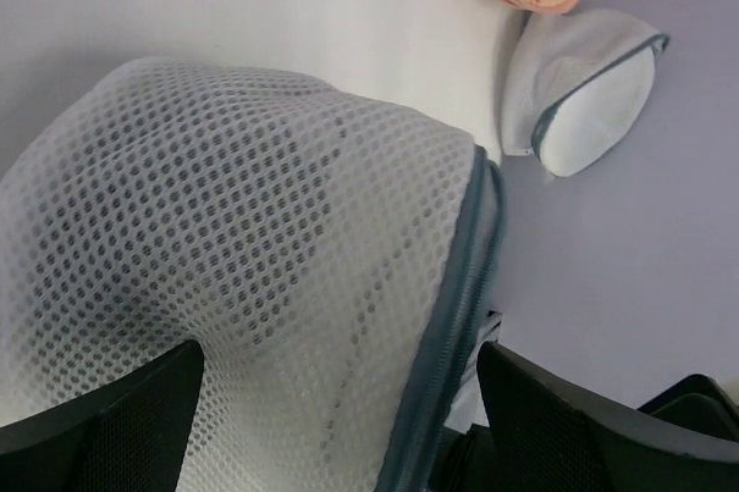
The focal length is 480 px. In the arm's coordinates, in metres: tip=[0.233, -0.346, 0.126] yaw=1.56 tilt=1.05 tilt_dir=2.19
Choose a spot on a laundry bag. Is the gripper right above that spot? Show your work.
Laundry bag: pixel (238, 269)
Spot straight below the gripper: (128, 287)
Error right in the image ≈ -0.025 m (measured parallel to the ground, though from here the point appears right of the landing spot)
Error up in the image ≈ 0.031 m
Image right, in the arm's axes = (cos(yaw), sin(yaw)) = (cos(1.56), sin(1.56)) = (0.011, 1.000)
Image up, in the arm's axes = (-sin(yaw), cos(yaw)) = (-1.000, 0.011)
Move = error right × image right + error up × image up = -0.025 × (0.011, 1.000) + 0.031 × (-1.000, 0.011) = (-0.031, -0.025) m
New position = tip + move = (0.233, -0.346) + (-0.031, -0.025) = (0.202, -0.371) m
Distance to move = √((-0.031)² + (-0.025)²) = 0.040 m
Lined up (within 0.02 m)? 0.040 ≥ 0.02, so no
